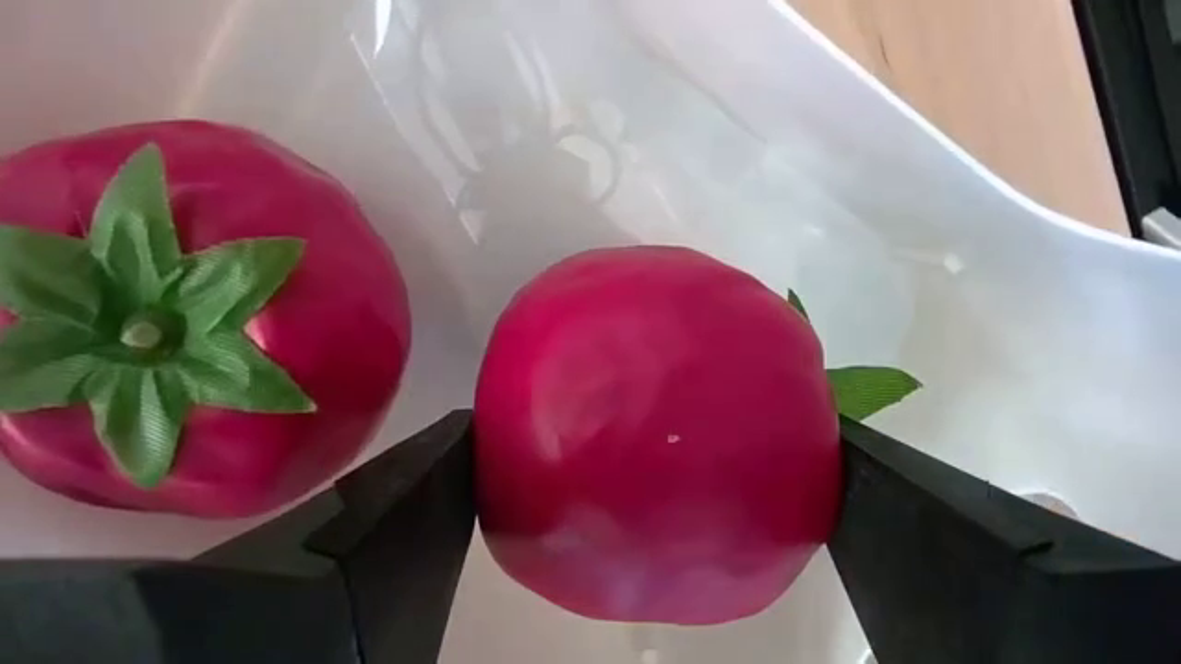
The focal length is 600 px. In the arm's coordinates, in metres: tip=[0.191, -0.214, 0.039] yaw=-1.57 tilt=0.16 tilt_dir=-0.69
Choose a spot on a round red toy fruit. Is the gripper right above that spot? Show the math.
Round red toy fruit: at (207, 325)
Going straight down, the gripper lands at: (649, 441)
Gap right in the image: about -0.064 m
Gap up in the image: about 0.027 m
Image right, in the arm's axes = (cos(yaw), sin(yaw)) = (cos(-1.57), sin(-1.57)) = (0.001, -1.000)
Image up, in the arm's axes = (-sin(yaw), cos(yaw)) = (1.000, 0.001)
Move = gap right * image right + gap up * image up = -0.064 * (0.001, -1.000) + 0.027 * (1.000, 0.001) = (0.027, 0.064) m
Goal = tip + move = (0.191, -0.214) + (0.027, 0.064) = (0.218, -0.150) m
Length of the move = sqrt(0.027^2 + 0.064^2) = 0.069 m
Lined up (within 0.02 m)? 0.069 >= 0.02, so no
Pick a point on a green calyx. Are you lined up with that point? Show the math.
Green calyx: at (124, 342)
Going straight down, the gripper lands at: (649, 441)
Gap right in the image: about -0.076 m
Gap up in the image: about 0.025 m
Image right, in the arm's axes = (cos(yaw), sin(yaw)) = (cos(-1.57), sin(-1.57)) = (0.001, -1.000)
Image up, in the arm's axes = (-sin(yaw), cos(yaw)) = (1.000, 0.001)
Move = gap right * image right + gap up * image up = -0.076 * (0.001, -1.000) + 0.025 * (1.000, 0.001) = (0.025, 0.076) m
Goal = tip + move = (0.191, -0.214) + (0.025, 0.076) = (0.216, -0.138) m
Length of the move = sqrt(0.025^2 + 0.076^2) = 0.080 m
Lined up (within 0.02 m)? 0.080 >= 0.02, so no
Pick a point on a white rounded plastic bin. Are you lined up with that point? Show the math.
White rounded plastic bin: at (536, 128)
Going straight down, the gripper lands at: (649, 441)
Gap right in the image: about -0.019 m
Gap up in the image: about 0.060 m
Image right, in the arm's axes = (cos(yaw), sin(yaw)) = (cos(-1.57), sin(-1.57)) = (0.001, -1.000)
Image up, in the arm's axes = (-sin(yaw), cos(yaw)) = (1.000, 0.001)
Move = gap right * image right + gap up * image up = -0.019 * (0.001, -1.000) + 0.060 * (1.000, 0.001) = (0.060, 0.019) m
Goal = tip + move = (0.191, -0.214) + (0.060, 0.019) = (0.251, -0.195) m
Length of the move = sqrt(0.060^2 + 0.019^2) = 0.063 m
Lined up (within 0.02 m)? 0.063 >= 0.02, so no
